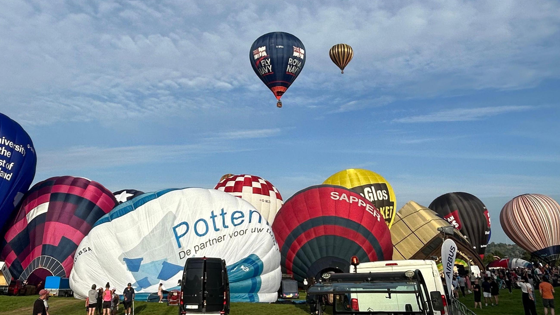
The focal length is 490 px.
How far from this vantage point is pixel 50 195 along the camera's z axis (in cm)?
2997

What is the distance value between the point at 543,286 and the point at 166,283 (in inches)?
616

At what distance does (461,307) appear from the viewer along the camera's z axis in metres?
16.5

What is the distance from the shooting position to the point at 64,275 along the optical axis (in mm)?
28310

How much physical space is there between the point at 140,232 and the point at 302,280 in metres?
9.12

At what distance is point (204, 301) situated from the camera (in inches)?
691

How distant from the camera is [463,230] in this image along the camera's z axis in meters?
54.4

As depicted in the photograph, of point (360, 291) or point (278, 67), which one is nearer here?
point (360, 291)

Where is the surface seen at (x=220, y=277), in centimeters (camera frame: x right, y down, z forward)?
(-222, 438, 1822)

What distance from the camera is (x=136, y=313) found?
2043 cm

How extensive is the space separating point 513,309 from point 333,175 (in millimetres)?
20850

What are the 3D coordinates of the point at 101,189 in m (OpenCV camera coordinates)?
(-11.98, 2.17, 32.29)

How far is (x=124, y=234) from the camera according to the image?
24.0 m

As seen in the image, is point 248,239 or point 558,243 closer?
point 248,239

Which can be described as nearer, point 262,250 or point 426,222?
point 262,250

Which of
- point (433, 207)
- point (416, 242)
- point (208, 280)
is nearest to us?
point (208, 280)

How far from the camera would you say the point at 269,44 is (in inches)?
1702

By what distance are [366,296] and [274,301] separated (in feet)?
52.5

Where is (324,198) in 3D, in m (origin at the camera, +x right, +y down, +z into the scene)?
(2.36, 2.16, 27.09)

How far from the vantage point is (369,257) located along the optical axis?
2608 cm

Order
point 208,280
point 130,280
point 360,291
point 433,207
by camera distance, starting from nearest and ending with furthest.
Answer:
point 360,291 → point 208,280 → point 130,280 → point 433,207

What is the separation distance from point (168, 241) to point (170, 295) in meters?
2.78

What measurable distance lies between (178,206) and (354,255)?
30.1 ft
